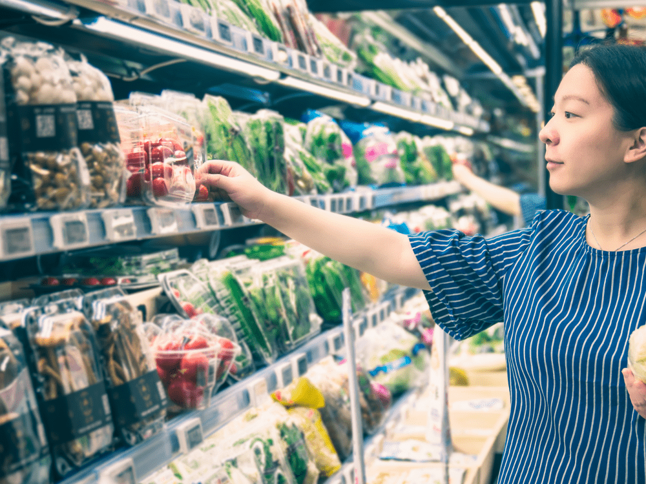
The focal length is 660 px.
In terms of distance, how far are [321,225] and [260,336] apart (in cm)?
56

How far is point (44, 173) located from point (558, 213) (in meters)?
1.16

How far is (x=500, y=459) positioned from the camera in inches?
112

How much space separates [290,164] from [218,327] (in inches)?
28.5

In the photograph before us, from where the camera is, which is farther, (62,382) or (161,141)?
(161,141)

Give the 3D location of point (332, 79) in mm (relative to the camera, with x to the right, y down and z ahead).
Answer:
(37, -610, 2464)

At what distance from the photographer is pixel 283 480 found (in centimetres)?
200

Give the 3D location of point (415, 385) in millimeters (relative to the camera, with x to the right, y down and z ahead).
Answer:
(481, 744, 3373)

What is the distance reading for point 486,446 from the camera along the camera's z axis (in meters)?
2.62

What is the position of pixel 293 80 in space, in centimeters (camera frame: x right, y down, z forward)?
(-10, -58, 238)

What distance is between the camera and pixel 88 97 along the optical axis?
1250 mm

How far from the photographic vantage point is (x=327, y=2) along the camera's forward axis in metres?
3.11

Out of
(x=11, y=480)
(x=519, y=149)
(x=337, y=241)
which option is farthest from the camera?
(x=519, y=149)

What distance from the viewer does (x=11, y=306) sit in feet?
4.36

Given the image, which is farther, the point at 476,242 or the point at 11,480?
the point at 476,242

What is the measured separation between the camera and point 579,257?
4.66 feet

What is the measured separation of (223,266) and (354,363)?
20.4 inches

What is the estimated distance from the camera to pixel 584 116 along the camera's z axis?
1.33 meters

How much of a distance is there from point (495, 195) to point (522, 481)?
9.36 feet

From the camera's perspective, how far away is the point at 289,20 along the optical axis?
2.43 metres

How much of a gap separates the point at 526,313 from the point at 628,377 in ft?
1.10

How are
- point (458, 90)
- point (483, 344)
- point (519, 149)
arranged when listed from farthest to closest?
1. point (519, 149)
2. point (458, 90)
3. point (483, 344)

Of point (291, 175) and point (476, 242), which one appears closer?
point (476, 242)
